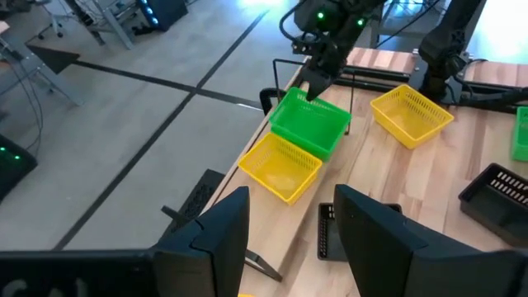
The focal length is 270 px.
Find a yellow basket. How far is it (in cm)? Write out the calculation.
Position in the image: (407, 114)
Endpoints: (385, 93), (434, 136)
Size in pixels = √((434 − 385)² + (136 − 93)²) = 65 px
Actual size ≈ 15.9 cm
Distance = focal length × actual size ÷ size in pixels = 270 × 15.9 ÷ 65 = 66.0 cm
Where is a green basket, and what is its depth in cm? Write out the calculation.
Position in the image: (308, 123)
Endpoints: (279, 104), (339, 139)
Size in pixels = √((339 − 279)² + (139 − 104)²) = 69 px
Actual size ≈ 15.9 cm
Distance = focal length × actual size ÷ size in pixels = 270 × 15.9 ÷ 69 = 62.2 cm
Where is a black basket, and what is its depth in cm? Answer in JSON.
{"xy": [493, 197], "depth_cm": 53.0}
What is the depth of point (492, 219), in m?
0.488
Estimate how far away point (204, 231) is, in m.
0.068
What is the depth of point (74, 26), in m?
3.941
